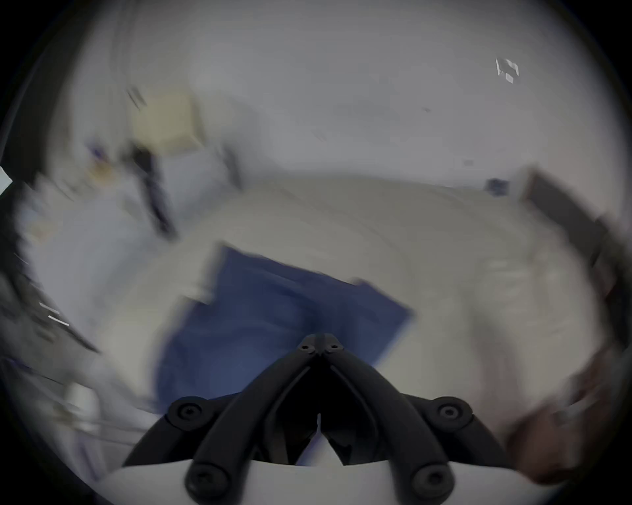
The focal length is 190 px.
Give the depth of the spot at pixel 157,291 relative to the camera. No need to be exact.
321 millimeters
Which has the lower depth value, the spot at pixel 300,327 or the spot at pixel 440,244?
the spot at pixel 300,327
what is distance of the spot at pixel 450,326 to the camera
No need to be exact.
276 millimeters
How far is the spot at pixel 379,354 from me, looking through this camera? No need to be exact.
256 millimeters
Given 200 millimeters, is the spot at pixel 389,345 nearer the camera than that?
no
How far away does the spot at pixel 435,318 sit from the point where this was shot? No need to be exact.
291 millimeters
